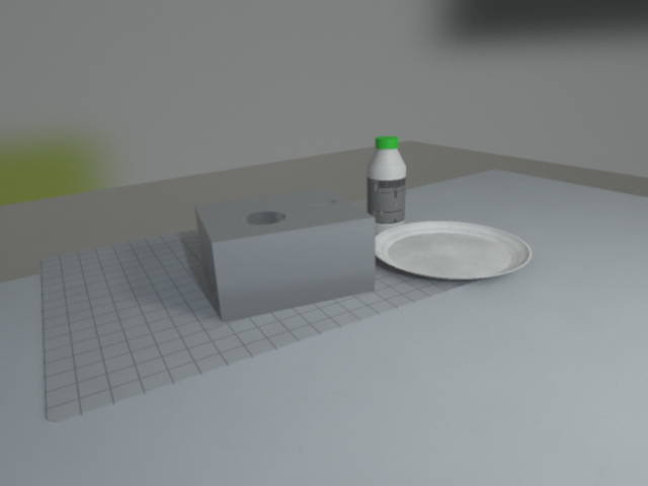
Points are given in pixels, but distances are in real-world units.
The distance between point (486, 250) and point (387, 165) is 16 cm.
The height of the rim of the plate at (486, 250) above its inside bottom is 1 cm.
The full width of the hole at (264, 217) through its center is 4 cm.
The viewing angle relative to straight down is 69°.
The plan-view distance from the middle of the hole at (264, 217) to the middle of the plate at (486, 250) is 22 cm.
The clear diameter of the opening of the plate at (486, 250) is 18 cm.
